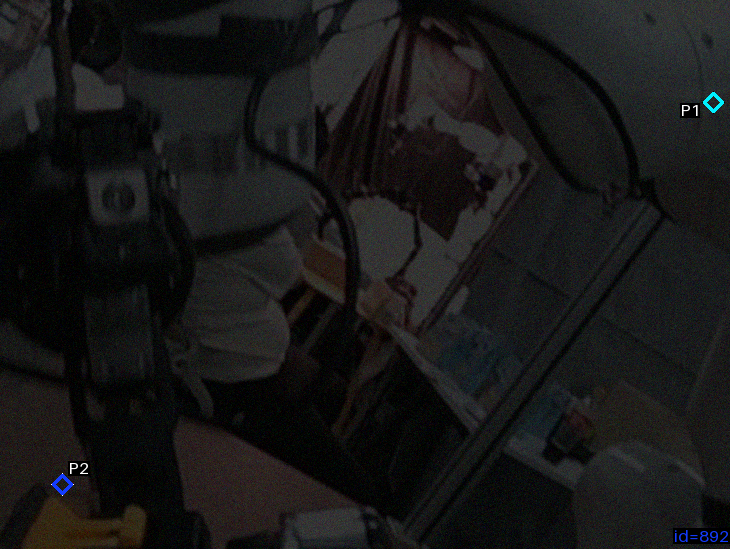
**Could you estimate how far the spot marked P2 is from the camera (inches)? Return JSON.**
{"estimate_in": 40.8}

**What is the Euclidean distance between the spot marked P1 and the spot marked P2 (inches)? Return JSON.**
{"estimate_in": 29.5}

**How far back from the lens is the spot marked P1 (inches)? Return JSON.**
{"estimate_in": 24.5}

